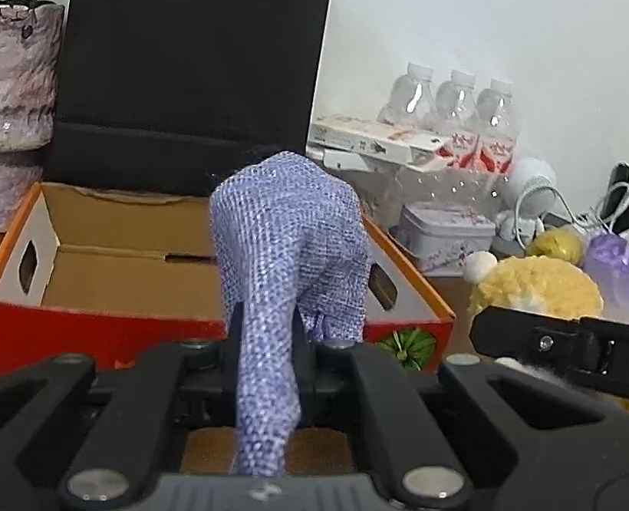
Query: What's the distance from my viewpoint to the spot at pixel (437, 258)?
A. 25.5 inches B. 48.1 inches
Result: A
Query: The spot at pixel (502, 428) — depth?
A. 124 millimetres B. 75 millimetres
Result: B
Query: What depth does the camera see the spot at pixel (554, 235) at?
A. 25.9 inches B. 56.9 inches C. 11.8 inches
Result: A
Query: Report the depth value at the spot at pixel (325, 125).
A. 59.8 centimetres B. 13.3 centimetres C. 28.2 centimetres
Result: A
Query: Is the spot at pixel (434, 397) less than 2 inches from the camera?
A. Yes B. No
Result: B
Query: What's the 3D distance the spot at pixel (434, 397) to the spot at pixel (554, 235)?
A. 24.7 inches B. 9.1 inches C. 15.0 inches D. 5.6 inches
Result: A
